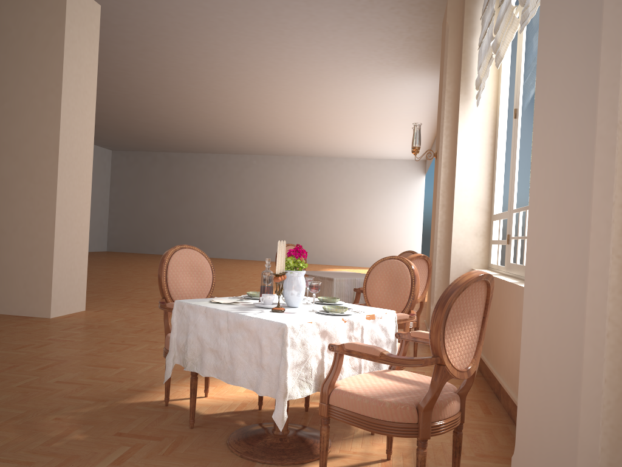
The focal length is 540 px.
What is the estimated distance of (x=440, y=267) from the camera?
5363 millimetres

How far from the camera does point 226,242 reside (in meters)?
20.7

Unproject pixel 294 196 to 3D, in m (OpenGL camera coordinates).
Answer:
(-0.63, 1.65, -20.25)

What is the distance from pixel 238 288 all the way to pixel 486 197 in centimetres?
576

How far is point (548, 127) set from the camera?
4.81ft

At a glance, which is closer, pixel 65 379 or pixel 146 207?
pixel 65 379

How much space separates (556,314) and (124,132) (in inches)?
687

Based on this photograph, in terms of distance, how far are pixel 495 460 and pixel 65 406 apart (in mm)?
2305

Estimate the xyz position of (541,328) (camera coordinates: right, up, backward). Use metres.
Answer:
(0.61, -0.23, -1.42)

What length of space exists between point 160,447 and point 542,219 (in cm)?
198

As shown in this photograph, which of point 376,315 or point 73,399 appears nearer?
point 376,315

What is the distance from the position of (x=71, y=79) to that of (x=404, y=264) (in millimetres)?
4544

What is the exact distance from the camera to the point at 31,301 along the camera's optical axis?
5788mm

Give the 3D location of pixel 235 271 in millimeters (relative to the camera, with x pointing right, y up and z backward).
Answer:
(-1970, -825, -14145)

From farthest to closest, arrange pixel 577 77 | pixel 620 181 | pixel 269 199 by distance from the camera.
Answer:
pixel 269 199 → pixel 577 77 → pixel 620 181

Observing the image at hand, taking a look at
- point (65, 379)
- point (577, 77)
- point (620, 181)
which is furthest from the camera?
point (65, 379)

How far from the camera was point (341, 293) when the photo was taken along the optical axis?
4638mm

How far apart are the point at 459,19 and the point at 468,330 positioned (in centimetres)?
423

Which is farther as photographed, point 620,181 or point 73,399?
point 73,399

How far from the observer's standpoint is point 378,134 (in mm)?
15244

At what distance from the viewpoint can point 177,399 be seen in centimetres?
325

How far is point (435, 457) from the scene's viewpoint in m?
2.57

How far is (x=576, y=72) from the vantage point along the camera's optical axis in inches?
49.2
